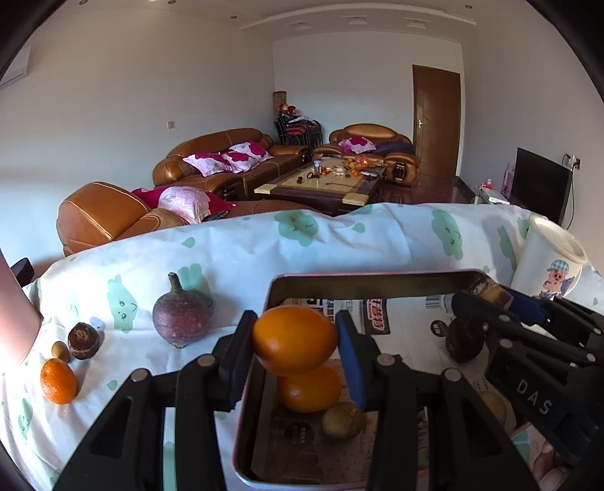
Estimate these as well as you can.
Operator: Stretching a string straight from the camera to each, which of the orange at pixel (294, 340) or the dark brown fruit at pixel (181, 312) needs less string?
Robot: the orange
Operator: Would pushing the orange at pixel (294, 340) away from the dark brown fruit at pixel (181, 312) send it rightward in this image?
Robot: yes
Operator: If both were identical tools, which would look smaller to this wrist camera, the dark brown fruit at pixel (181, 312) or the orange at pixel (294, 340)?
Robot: the dark brown fruit
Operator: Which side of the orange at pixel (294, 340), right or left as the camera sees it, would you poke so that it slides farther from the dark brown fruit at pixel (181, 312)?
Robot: left
